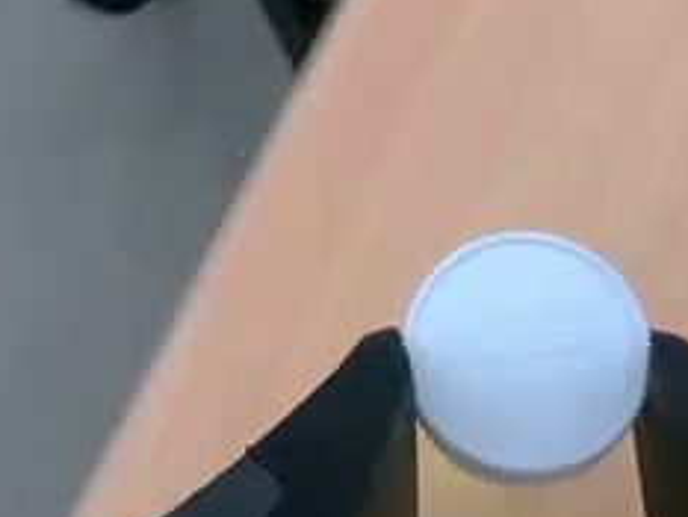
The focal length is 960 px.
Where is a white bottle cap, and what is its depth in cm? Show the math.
Location: (530, 332)
Endpoints: (527, 234), (527, 480)
Apparent span = 480 − 234 = 246 px
True span ≈ 2.6 cm
Depth = focal length × true span / apparent span = 960 × 2.6 / 246 = 10.1 cm
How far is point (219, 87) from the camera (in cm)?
123.5
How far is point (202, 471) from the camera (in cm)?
15.9
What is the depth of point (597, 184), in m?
0.172
